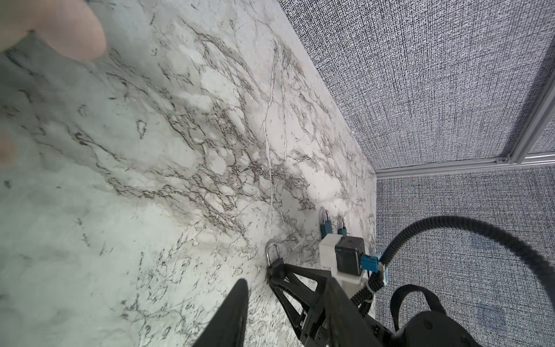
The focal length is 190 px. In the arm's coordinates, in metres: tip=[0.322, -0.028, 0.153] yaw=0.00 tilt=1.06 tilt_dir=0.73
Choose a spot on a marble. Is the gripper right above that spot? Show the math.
Marble: pixel (189, 151)
Spot straight below the gripper: (156, 253)
Offset right in the image ≈ 0.023 m
Offset up in the image ≈ 0.097 m
Image right, in the arm's axes = (cos(yaw), sin(yaw)) = (cos(0.00), sin(0.00)) = (1.000, 0.000)
Image up, in the arm's axes = (-sin(yaw), cos(yaw)) = (0.000, 1.000)
Move = offset right × image right + offset up × image up = 0.023 × (1.000, 0.000) + 0.097 × (0.000, 1.000) = (0.023, 0.097) m
Goal = tip + move = (0.322, -0.028) + (0.023, 0.097) = (0.345, 0.069) m
Length of the move = √(0.023² + 0.097²) = 0.100 m
Lined up (within 0.02 m)? 0.100 ≥ 0.02, so no
